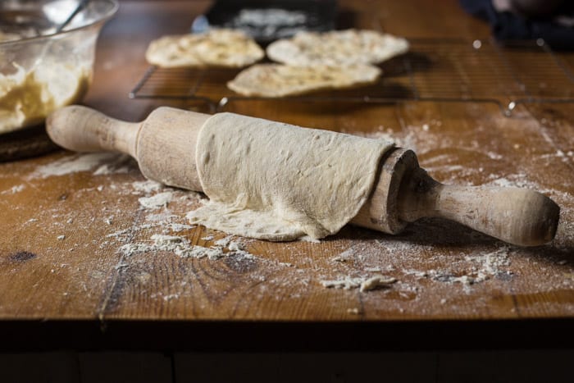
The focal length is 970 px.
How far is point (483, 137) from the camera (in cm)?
94.2
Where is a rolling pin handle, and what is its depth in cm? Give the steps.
Pixel: (482, 209)
Endpoints: (400, 193), (558, 222)
Size in pixels = √((558 − 400)² + (222 − 193)²) = 161 px
True size ≈ 11.7 cm
Distance from the camera = focal length × true size / size in pixels = 970 × 11.7 / 161 = 70.5 cm
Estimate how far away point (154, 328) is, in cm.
66.7
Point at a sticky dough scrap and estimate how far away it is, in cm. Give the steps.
Pixel: (282, 177)
Endpoints: (200, 175), (374, 180)
Size in pixels = √((374 − 200)² + (180 − 175)²) = 174 px
True size ≈ 13.6 cm
Distance from the camera = focal length × true size / size in pixels = 970 × 13.6 / 174 = 75.8 cm
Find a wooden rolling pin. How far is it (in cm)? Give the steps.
Pixel: (383, 204)
Endpoints: (47, 122), (555, 225)
Size in pixels = √((555 − 47)² + (225 − 122)²) = 518 px
True size ≈ 39.2 cm
Distance from the camera = focal length × true size / size in pixels = 970 × 39.2 / 518 = 73.4 cm
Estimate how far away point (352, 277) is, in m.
0.70
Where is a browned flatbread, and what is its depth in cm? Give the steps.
Pixel: (299, 79)
Endpoints: (227, 84), (380, 74)
Size in pixels = √((380 − 227)² + (84 − 74)²) = 153 px
True size ≈ 16.1 cm
Distance from the camera = focal length × true size / size in pixels = 970 × 16.1 / 153 = 102.1 cm
